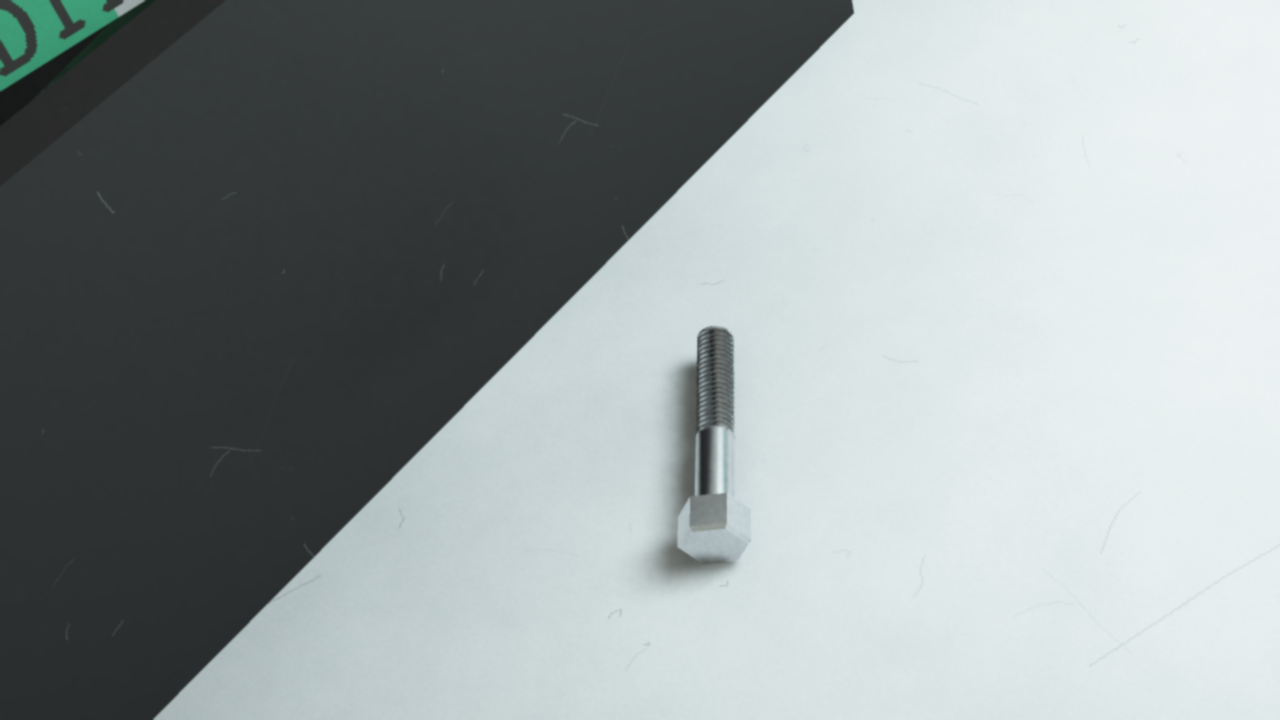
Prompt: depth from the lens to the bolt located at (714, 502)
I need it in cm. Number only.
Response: 37.7

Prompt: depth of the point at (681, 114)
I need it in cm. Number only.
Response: 44.2

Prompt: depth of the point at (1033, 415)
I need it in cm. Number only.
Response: 39.0

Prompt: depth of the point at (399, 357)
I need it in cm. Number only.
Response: 40.1

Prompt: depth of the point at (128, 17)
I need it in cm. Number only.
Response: 42.8

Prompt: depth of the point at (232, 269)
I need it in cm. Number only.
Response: 35.6

